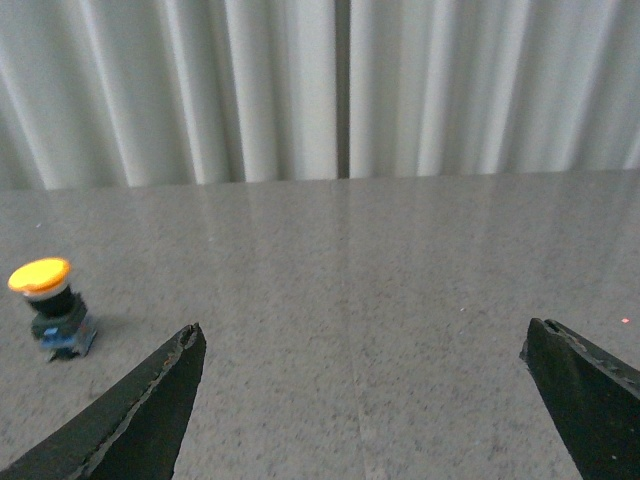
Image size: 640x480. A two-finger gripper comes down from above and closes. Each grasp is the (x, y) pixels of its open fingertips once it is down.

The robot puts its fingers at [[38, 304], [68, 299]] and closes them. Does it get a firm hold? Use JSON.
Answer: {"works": false, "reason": "too_narrow"}

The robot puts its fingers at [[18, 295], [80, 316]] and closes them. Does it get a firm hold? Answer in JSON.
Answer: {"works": true}

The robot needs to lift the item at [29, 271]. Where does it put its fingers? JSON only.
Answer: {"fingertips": [[7, 319], [93, 286]]}

